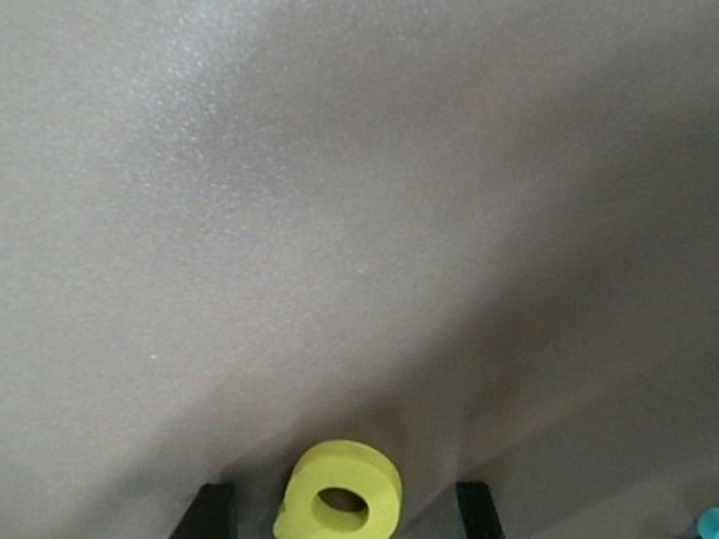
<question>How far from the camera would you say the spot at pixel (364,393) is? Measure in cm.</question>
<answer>15.0 cm.</answer>
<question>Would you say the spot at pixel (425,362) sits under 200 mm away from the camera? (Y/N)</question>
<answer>Y.</answer>
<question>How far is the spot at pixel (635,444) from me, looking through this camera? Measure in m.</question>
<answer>0.148 m.</answer>
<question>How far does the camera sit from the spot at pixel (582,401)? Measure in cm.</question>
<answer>14.7 cm.</answer>
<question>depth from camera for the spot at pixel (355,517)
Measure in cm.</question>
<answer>15.5 cm.</answer>
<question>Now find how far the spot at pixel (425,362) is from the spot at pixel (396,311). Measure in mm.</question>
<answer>13 mm.</answer>
